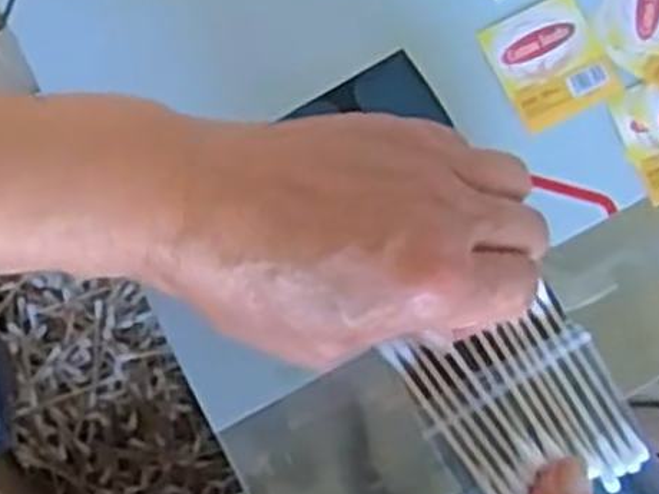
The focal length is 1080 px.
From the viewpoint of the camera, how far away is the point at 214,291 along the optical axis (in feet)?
1.004

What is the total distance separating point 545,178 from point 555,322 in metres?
0.052

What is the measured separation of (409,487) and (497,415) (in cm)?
4.0

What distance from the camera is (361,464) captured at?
374mm

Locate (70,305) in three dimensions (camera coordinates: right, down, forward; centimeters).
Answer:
(-17.8, 4.0, 75.5)

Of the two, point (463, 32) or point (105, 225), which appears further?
point (463, 32)

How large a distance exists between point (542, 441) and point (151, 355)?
1.434 ft

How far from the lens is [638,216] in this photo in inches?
14.93

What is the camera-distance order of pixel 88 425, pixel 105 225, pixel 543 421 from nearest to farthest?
pixel 105 225 → pixel 543 421 → pixel 88 425

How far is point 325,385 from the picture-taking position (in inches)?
14.77

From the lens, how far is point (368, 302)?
1.005ft

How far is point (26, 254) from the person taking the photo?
287 millimetres

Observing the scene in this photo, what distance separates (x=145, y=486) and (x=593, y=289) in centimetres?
47.5

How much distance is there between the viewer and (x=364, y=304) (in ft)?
1.007

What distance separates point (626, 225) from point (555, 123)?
0.045m

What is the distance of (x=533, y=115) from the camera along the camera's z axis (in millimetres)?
386

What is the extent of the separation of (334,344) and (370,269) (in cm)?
2.9

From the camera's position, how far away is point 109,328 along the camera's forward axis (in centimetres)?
75.3

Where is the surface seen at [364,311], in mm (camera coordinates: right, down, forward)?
(10, 18, 308)

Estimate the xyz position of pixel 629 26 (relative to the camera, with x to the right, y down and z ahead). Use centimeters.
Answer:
(11.1, -8.1, 38.8)

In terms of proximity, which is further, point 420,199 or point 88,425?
point 88,425

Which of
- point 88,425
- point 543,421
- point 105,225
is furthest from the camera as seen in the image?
point 88,425

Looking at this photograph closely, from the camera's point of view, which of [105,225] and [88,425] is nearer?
[105,225]
